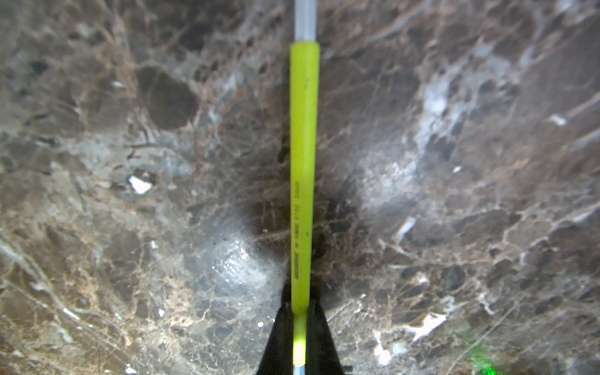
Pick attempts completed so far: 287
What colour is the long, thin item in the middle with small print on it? Bright yellow-green
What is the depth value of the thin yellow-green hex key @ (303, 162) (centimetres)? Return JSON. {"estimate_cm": 6.0}
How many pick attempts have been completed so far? So far, 287 pick attempts have been completed.
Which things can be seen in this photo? A metal rod in a yellow-green sleeve, dark gripper fingers and a brown marble-patterned surface.
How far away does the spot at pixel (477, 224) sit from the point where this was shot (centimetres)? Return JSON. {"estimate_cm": 7.5}
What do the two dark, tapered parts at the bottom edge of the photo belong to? Gripper
